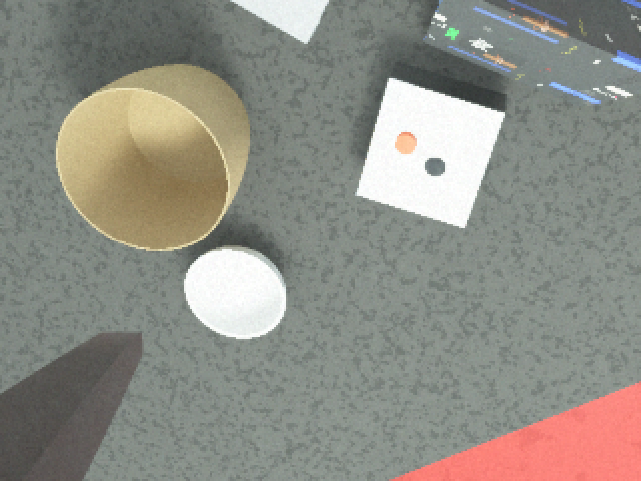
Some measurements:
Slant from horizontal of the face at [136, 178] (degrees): 78 degrees
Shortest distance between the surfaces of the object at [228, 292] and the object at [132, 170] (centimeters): 4.0 centimeters
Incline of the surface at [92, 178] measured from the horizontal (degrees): 85 degrees
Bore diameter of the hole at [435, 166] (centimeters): 1.5 centimeters
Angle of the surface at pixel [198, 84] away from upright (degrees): 8 degrees
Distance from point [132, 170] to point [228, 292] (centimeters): 12.9 centimeters
